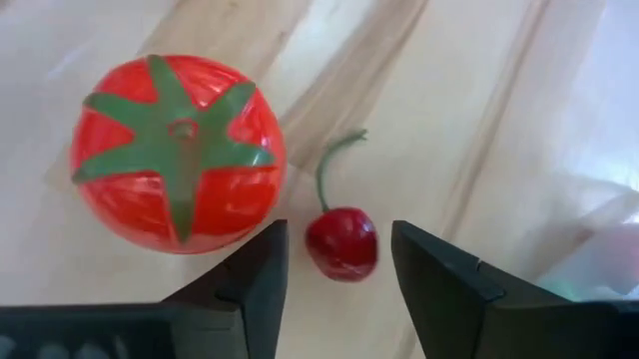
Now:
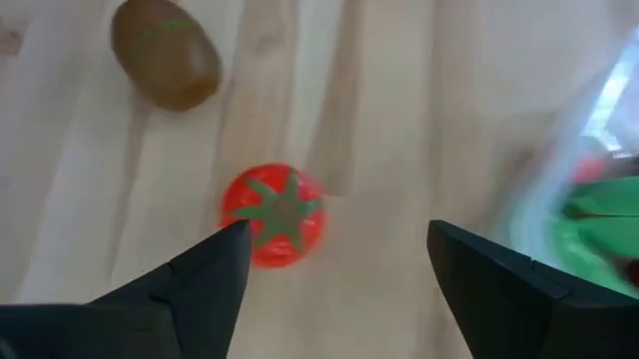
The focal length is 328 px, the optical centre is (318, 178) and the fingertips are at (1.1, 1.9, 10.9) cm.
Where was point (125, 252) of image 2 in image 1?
out of view
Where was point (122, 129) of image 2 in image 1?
out of view
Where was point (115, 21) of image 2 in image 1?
out of view
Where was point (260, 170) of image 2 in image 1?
[187, 59]
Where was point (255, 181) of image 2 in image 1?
[166, 71]
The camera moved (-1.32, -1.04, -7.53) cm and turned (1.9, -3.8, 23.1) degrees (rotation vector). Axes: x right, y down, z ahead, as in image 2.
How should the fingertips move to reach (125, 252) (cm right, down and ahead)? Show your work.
Match in image 1: out of view, so can't triangulate
Estimated depth ~ 18.8 cm
Right of the camera = (x - centre x) * depth / focal length = (125 - 318) * 18.8 / 328 = -11.1 cm
Down from the camera = (y - centre y) * depth / focal length = (252 - 178) * 18.8 / 328 = 4.2 cm
From the fingertips = (right, down, depth) - fingertips = (-11.1, 4.2, 18.8) - (1.1, 1.9, 10.9) = (-12.2, 2.3, 7.9) cm
Between the fingers? no
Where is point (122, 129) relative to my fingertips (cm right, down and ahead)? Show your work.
Match in image 1: out of view, so can't triangulate
Estimated depth ~ 20.6 cm
Right of the camera = (x - centre x) * depth / focal length = (122 - 318) * 20.6 / 328 = -12.3 cm
Down from the camera = (y - centre y) * depth / focal length = (129 - 178) * 20.6 / 328 = -3.1 cm
From the fingertips = (right, down, depth) - fingertips = (-12.3, -3.1, 20.6) - (1.1, 1.9, 10.9) = (-13.4, -5.0, 9.7) cm
Between the fingers? no
